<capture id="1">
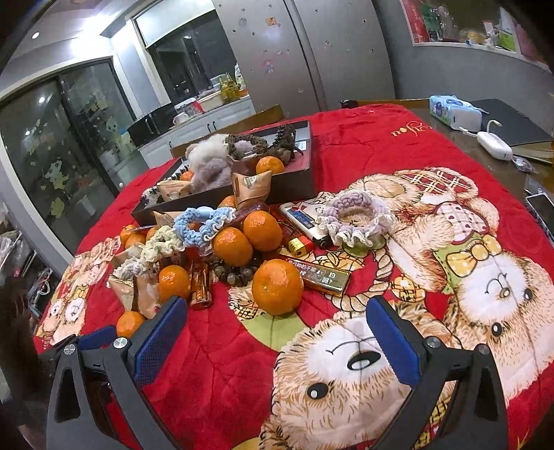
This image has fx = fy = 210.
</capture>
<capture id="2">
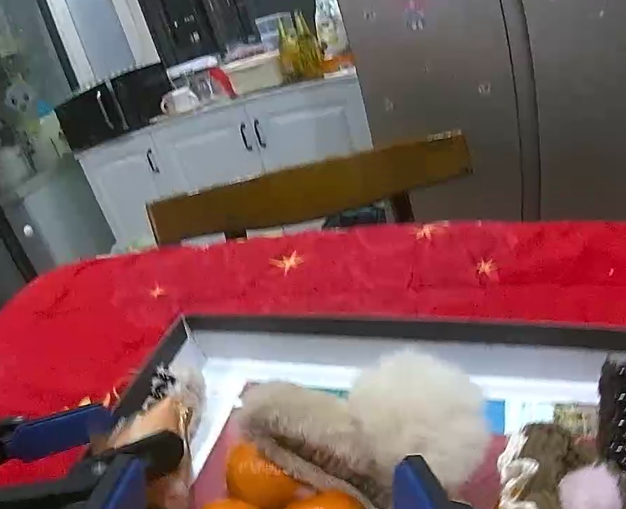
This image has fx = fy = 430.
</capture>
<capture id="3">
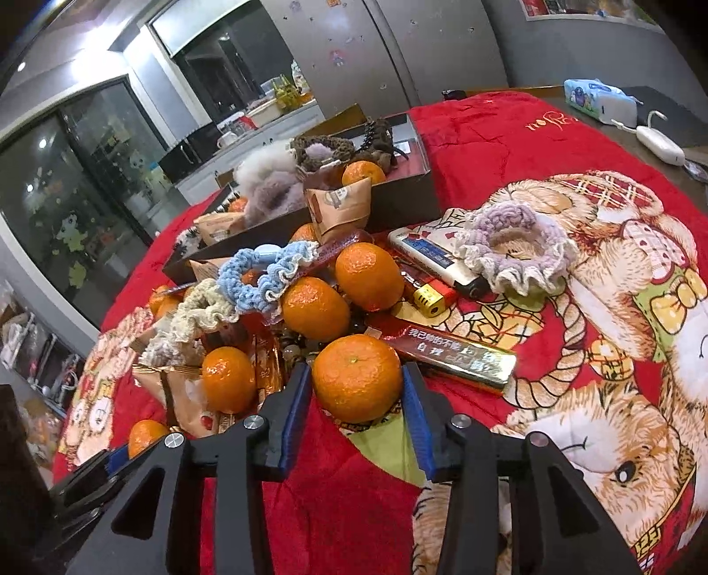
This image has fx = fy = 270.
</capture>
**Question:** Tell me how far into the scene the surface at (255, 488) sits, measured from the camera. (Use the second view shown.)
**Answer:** 15.8cm.

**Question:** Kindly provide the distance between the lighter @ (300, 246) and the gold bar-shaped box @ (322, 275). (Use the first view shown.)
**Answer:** Somewhere around 3.7cm.

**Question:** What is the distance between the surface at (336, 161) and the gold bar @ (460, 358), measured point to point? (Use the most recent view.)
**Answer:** That's roughly 20.8cm.

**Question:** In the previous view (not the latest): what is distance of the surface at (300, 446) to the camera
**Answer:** Maybe 14.7cm.

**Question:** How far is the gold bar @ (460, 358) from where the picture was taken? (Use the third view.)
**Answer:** Approximately 11.1cm.

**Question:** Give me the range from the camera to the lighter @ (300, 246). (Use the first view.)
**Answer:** It's roughly 18.7cm from the lens.

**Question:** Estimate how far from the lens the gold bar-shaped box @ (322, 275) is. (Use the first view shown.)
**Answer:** Estimated at 16.1cm.

